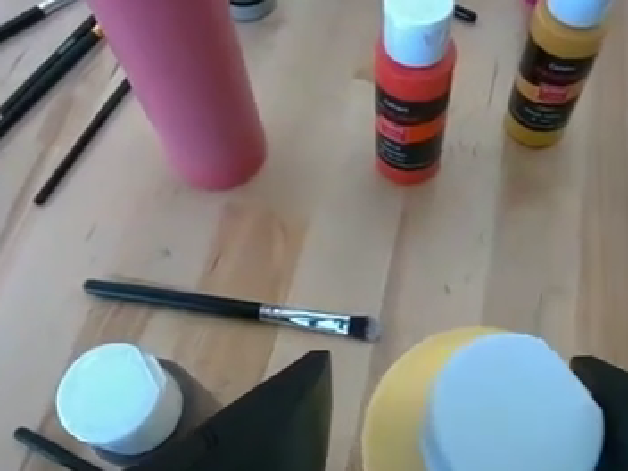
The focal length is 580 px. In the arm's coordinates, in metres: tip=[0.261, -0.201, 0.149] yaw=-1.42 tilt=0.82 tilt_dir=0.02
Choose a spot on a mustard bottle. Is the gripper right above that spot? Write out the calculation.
Mustard bottle: pixel (559, 50)
Where the gripper would land: (452, 377)
Gap right in the image ≈ 0.069 m
Gap up in the image ≈ 0.167 m
Image right, in the arm's axes = (cos(yaw), sin(yaw)) = (cos(-1.42), sin(-1.42)) = (0.150, -0.989)
Image up, in the arm's axes = (-sin(yaw), cos(yaw)) = (0.989, 0.150)
Move = gap right × image right + gap up × image up = 0.069 × (0.150, -0.989) + 0.167 × (0.989, 0.150) = (0.176, -0.043) m
New position = tip + move = (0.261, -0.201) + (0.176, -0.043) = (0.437, -0.244) m
Distance to move = √(0.176² + (-0.043)²) = 0.181 m
Lined up (within 0.02 m)? 0.181 ≥ 0.02, so no
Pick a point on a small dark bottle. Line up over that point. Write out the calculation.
Small dark bottle: pixel (118, 402)
Where the gripper would land: (452, 377)
Gap right in the image ≈ -0.077 m
Gap up in the image ≈ 0.006 m (measured in the arm's xy plane; from this camera angle, the point appears below the landing spot)
Image right, in the arm's axes = (cos(yaw), sin(yaw)) = (cos(-1.42), sin(-1.42)) = (0.150, -0.989)
Image up, in the arm's axes = (-sin(yaw), cos(yaw)) = (0.989, 0.150)
Move = gap right × image right + gap up × image up = -0.077 × (0.150, -0.989) + 0.006 × (0.989, 0.150) = (-0.006, 0.077) m
New position = tip + move = (0.261, -0.201) + (-0.006, 0.077) = (0.255, -0.124) m
Distance to move = √((-0.006)² + 0.077²) = 0.077 m
Lined up before the move (within 0.02 m)? 0.077 ≥ 0.02, so no
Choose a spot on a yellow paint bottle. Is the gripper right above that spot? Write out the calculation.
Yellow paint bottle: pixel (482, 455)
Where the gripper would land: (452, 377)
Gap right in the image ≈ 0.000 m
Gap up in the image ≈ -0.017 m
Image right, in the arm's axes = (cos(yaw), sin(yaw)) = (cos(-1.42), sin(-1.42)) = (0.150, -0.989)
Image up, in the arm's axes = (-sin(yaw), cos(yaw)) = (0.989, 0.150)
Move = gap right × image right + gap up × image up = 0.000 × (0.150, -0.989) + (-0.017) × (0.989, 0.150) = (-0.017, -0.003) m
New position = tip + move = (0.261, -0.201) + (-0.017, -0.003) = (0.244, -0.204) m
Distance to move = √((-0.017)² + (-0.003)²) = 0.017 m
Lined up (within 0.02 m)? 0.017 < 0.02, so yes
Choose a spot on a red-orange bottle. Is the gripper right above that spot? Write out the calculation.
Red-orange bottle: pixel (413, 79)
Where the gripper would land: (452, 377)
Gap right in the image ≈ 0.004 m
Gap up in the image ≈ 0.141 m
Image right, in the arm's axes = (cos(yaw), sin(yaw)) = (cos(-1.42), sin(-1.42)) = (0.150, -0.989)
Image up, in the arm's axes = (-sin(yaw), cos(yaw)) = (0.989, 0.150)
Move = gap right × image right + gap up × image up = 0.004 × (0.150, -0.989) + 0.141 × (0.989, 0.150) = (0.140, 0.017) m
New position = tip + move = (0.261, -0.201) + (0.140, 0.017) = (0.401, -0.184) m
Distance to move = √(0.140² + 0.017²) = 0.141 m
Lined up (within 0.02 m)? 0.141 ≥ 0.02, so no
